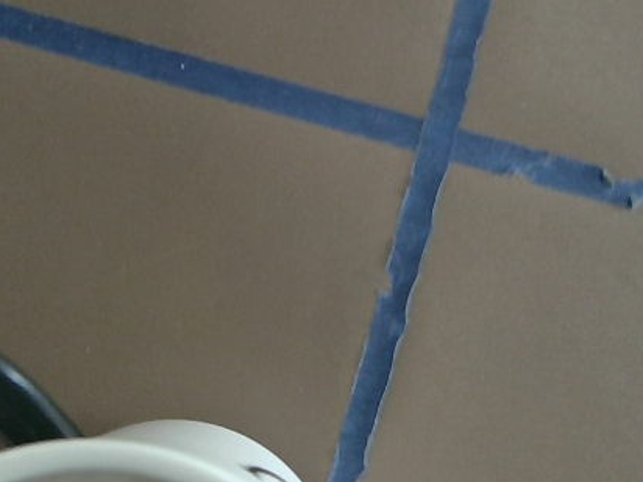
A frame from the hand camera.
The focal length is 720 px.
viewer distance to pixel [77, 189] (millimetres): 202
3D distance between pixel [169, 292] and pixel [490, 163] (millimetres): 97
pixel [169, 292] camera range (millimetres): 201
